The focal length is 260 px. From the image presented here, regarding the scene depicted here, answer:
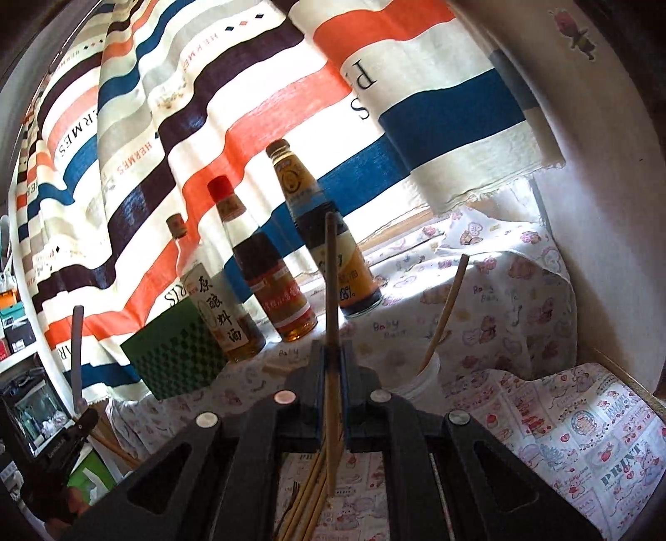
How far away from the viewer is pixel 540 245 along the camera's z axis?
232 mm

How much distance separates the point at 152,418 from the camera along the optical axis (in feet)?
1.399

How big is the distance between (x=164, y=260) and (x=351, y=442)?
1.587 ft

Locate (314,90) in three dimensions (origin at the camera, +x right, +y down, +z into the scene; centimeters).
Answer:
(-2.3, -26.1, 27.7)

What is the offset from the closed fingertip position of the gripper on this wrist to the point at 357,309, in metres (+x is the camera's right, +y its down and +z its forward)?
(0.032, -0.001, 0.186)

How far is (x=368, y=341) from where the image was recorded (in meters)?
0.303

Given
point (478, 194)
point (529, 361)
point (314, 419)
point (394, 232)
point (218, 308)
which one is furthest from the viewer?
point (394, 232)

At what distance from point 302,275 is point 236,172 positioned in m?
0.198

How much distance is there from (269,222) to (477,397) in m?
0.366

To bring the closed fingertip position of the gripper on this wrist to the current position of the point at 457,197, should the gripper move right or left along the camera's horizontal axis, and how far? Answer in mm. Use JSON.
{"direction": "right", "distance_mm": 116}

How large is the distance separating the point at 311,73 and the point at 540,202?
13.83 inches

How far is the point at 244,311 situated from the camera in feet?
1.265

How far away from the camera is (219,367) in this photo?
373 millimetres

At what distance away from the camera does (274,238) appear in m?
0.360

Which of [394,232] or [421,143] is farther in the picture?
[394,232]

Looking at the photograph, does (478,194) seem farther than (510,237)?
No

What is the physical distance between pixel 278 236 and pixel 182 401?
358 millimetres

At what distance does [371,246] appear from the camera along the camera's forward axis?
43.7 cm

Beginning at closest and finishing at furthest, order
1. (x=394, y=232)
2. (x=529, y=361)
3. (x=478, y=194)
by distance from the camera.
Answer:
1. (x=478, y=194)
2. (x=529, y=361)
3. (x=394, y=232)

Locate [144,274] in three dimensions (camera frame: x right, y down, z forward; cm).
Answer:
(-35.8, -1.2, 39.3)

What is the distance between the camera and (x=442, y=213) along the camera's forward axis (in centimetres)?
22.5

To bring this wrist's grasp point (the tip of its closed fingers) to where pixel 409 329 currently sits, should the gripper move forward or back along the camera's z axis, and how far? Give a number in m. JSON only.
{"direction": "forward", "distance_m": 0.161}

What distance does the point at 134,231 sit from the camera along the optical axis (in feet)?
1.168

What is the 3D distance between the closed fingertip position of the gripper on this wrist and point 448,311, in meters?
0.118

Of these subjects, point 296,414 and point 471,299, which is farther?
point 471,299

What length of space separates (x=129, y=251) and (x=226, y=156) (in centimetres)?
25.1

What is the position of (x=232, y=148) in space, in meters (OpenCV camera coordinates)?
(-0.145, -0.194, 0.318)
